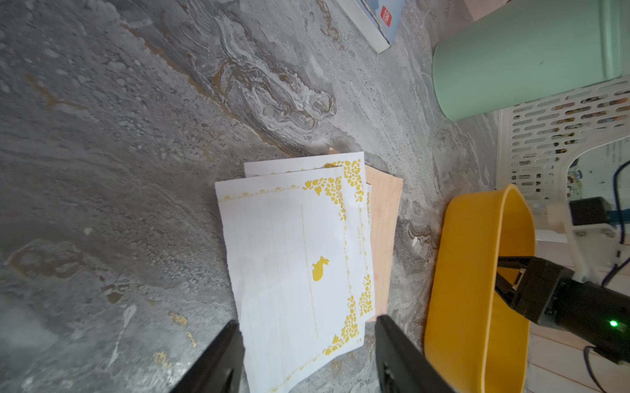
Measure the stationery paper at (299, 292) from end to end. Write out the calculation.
Real size ≈ 14.2 cm
Edge pixels: (282, 174), (312, 372)
Apparent size = √((312 - 282)² + (372 - 174)²) = 200 px
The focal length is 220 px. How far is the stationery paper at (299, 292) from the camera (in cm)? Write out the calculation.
Distance from the camera = focal length · real size / apparent size = 220 · 14.2 / 200 = 15.6 cm
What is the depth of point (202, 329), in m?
0.131
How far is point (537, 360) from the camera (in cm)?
56.1
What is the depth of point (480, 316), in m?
0.222
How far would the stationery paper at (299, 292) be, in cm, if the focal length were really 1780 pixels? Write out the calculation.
Distance from the camera = focal length · real size / apparent size = 1780 · 14.2 / 200 = 126.4 cm
